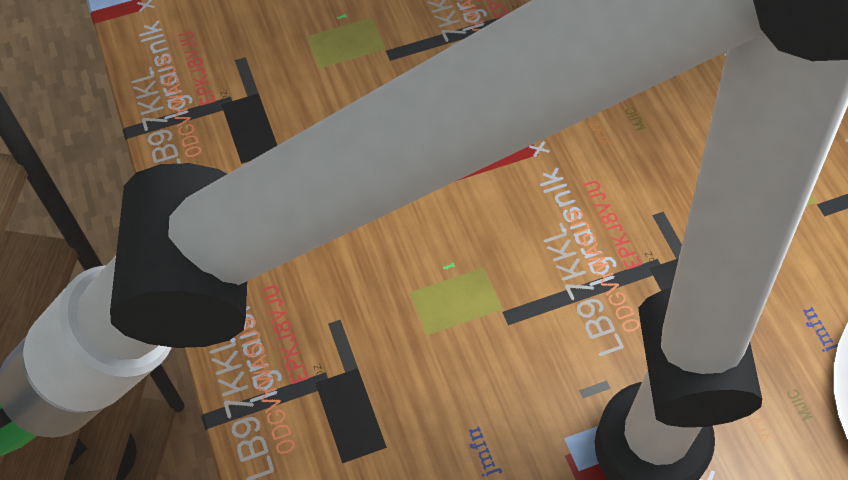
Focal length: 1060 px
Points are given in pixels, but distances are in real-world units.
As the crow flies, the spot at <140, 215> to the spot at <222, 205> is 50 millimetres.
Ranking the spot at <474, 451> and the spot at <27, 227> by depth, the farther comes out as the spot at <27, 227>.
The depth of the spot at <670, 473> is 690 millimetres.
